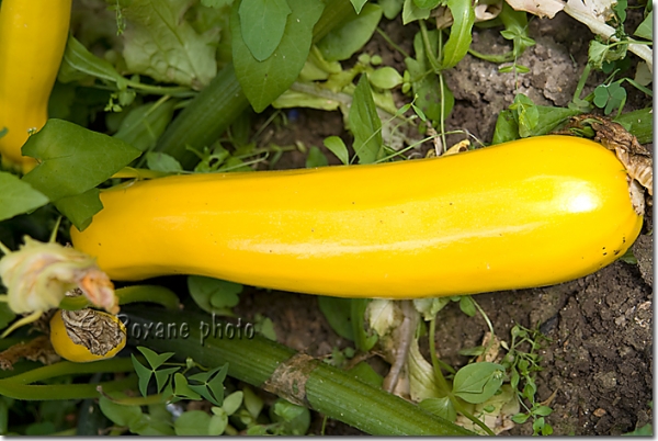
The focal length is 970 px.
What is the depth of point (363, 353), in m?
0.442
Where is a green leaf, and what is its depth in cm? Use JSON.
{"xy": [74, 159], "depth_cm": 35.5}
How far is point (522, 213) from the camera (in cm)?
35.0
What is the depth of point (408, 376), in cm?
43.4
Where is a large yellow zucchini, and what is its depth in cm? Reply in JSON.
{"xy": [378, 224], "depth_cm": 36.2}
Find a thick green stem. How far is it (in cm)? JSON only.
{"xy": [288, 373], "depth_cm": 41.2}
